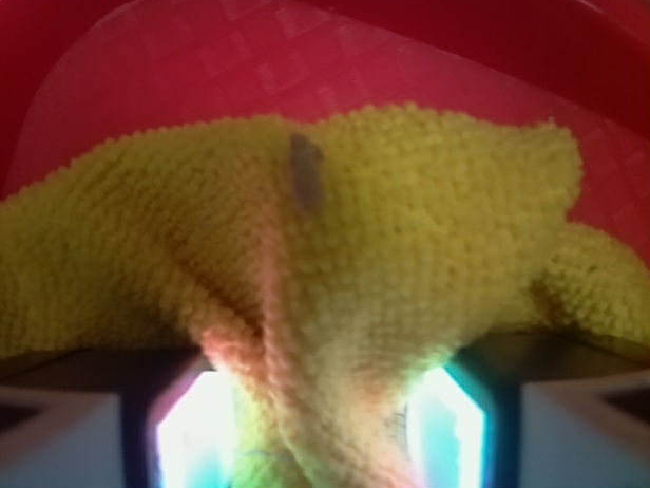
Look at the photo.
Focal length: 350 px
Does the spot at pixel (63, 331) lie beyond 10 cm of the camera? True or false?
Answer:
False.
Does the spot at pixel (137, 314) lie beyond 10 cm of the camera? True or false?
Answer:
False.
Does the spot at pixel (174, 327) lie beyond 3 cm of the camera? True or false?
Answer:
True.
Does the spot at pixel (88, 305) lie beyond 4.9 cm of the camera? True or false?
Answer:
True.
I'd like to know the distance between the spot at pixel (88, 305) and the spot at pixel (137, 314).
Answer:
0.010 m.
